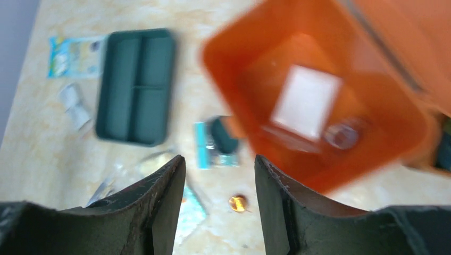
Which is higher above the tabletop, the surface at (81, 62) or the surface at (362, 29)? surface at (362, 29)
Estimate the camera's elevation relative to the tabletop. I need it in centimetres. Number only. 36.8
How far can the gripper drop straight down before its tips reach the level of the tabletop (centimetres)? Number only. 22.7
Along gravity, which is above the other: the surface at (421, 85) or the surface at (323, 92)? surface at (421, 85)
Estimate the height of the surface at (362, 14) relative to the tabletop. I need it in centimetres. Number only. 11.7
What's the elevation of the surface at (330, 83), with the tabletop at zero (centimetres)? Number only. 2.5
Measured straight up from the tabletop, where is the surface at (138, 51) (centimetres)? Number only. 1.6
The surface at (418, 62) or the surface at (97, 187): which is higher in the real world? surface at (418, 62)
